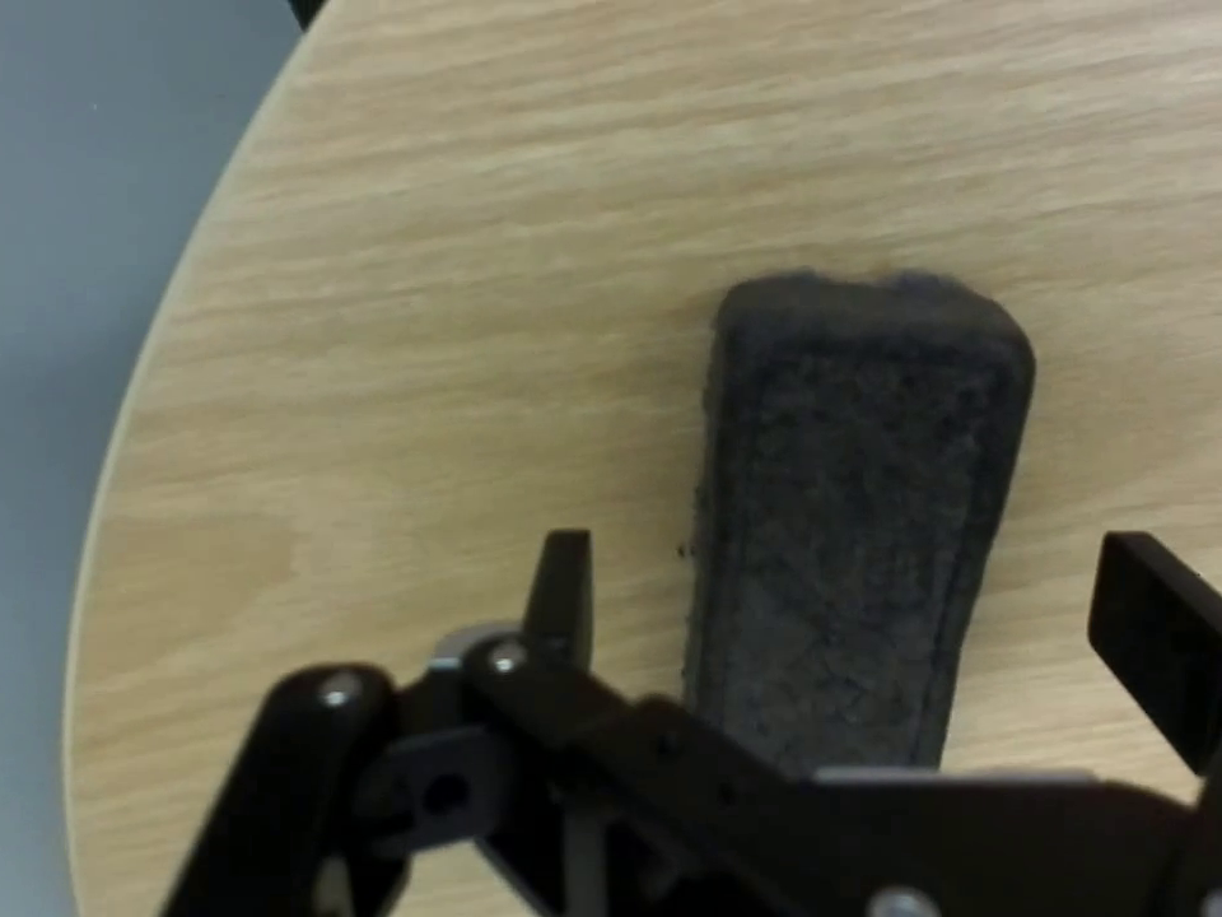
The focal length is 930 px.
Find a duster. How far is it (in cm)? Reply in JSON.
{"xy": [848, 510], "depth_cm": 15.7}
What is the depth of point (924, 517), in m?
0.157
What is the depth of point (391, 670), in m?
0.198
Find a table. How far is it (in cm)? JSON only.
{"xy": [288, 383], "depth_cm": 16.9}
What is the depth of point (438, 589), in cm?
18.9
